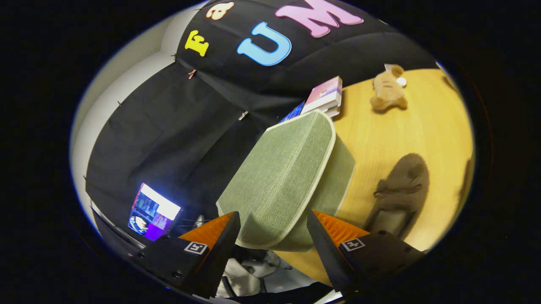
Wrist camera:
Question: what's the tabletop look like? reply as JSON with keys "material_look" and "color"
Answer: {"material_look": "wood", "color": "light yellow-brown"}

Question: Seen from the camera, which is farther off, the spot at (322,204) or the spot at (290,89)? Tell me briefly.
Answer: The spot at (290,89) is more distant.

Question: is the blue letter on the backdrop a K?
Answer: no, it's a U

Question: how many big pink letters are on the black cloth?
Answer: just one, the M

